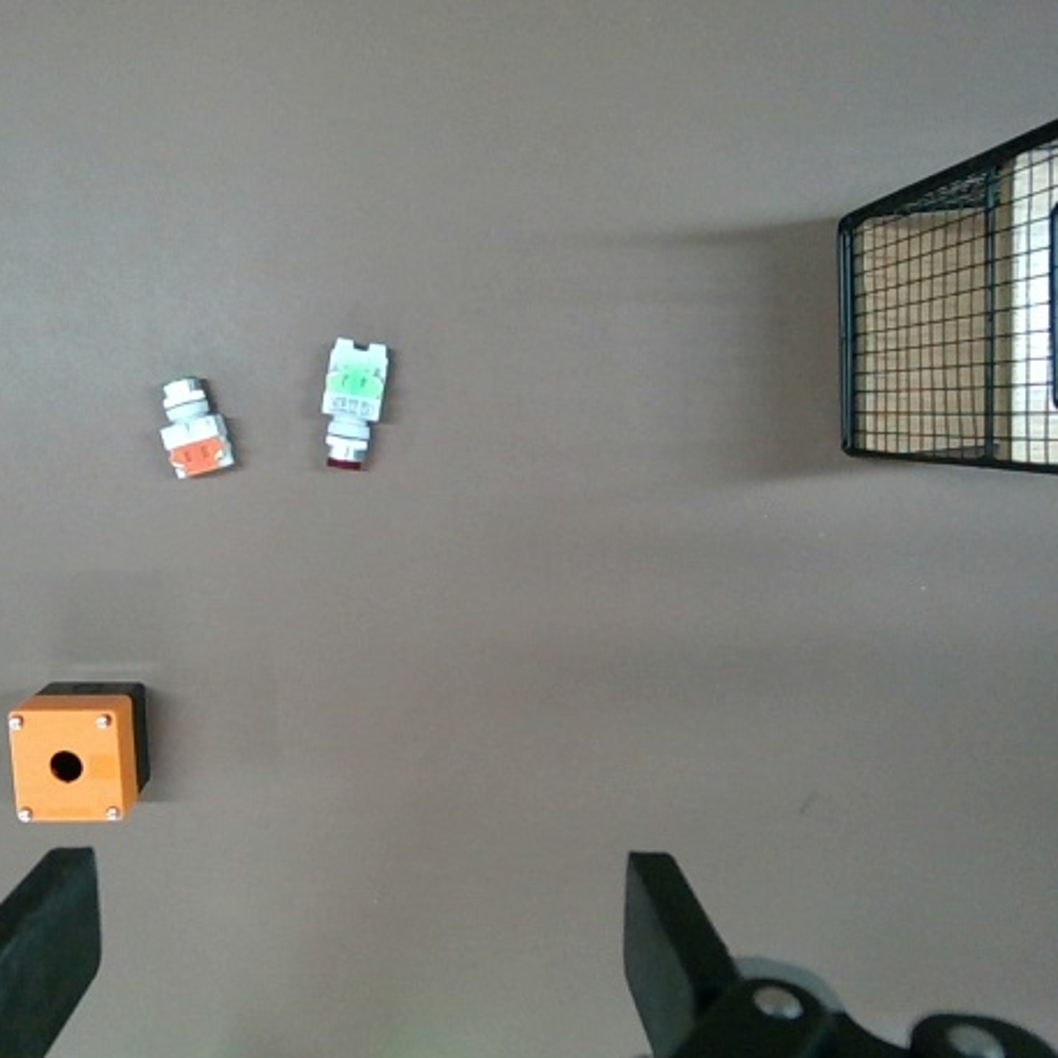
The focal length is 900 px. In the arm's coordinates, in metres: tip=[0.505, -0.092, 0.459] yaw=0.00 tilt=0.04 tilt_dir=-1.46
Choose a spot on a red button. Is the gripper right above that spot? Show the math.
Red button: pixel (356, 400)
Going straight down, the gripper lands at: (401, 567)
Error right in the picture ≈ -0.026 m
Error up in the picture ≈ 0.113 m
Picture right, in the arm's axes = (cos(yaw), sin(yaw)) = (cos(0.00), sin(0.00)) = (1.000, 0.000)
Picture up, in the arm's axes = (-sin(yaw), cos(yaw)) = (0.000, 1.000)
Move = error right * picture right + error up * picture up = -0.026 * (1.000, 0.000) + 0.113 * (0.000, 1.000) = (-0.026, 0.113) m
Goal = tip + move = (0.505, -0.092) + (-0.026, 0.113) = (0.479, 0.021) m
Length of the move = sqrt((-0.026)^2 + 0.113^2) = 0.116 m
Lined up (within 0.02 m)? 0.116 >= 0.02, so no
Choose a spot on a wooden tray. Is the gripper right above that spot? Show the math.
Wooden tray: pixel (1010, 310)
Going straight down, the gripper lands at: (401, 567)
Error right in the picture ≈ 0.306 m
Error up in the picture ≈ 0.144 m
Picture right, in the arm's axes = (cos(yaw), sin(yaw)) = (cos(0.00), sin(0.00)) = (1.000, 0.000)
Picture up, in the arm's axes = (-sin(yaw), cos(yaw)) = (0.000, 1.000)
Move = error right * picture right + error up * picture up = 0.306 * (1.000, 0.000) + 0.144 * (0.000, 1.000) = (0.306, 0.144) m
Goal = tip + move = (0.505, -0.092) + (0.306, 0.144) = (0.811, 0.052) m
Length of the move = sqrt(0.306^2 + 0.144^2) = 0.338 m
Lined up (within 0.02 m)? 0.338 >= 0.02, so no
